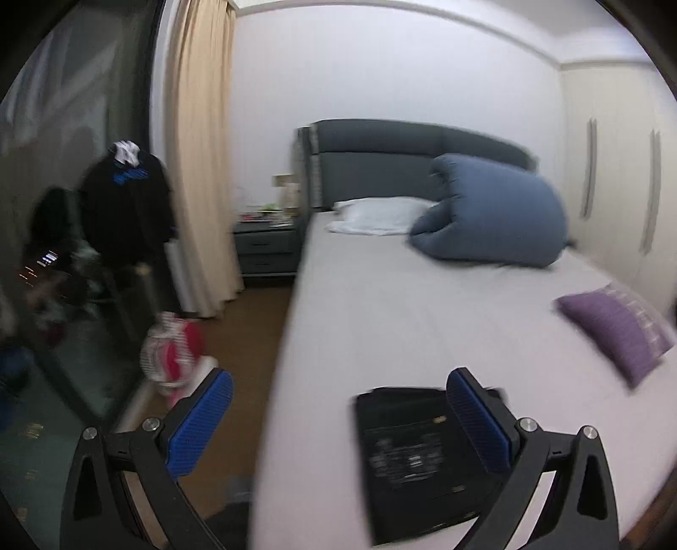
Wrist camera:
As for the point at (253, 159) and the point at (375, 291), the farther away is the point at (253, 159).
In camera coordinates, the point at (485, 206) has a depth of 0.81 metres.
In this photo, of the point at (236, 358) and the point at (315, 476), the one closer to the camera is the point at (315, 476).
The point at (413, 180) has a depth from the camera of 1.69 metres.
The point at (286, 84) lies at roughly 1.54 metres from the camera.
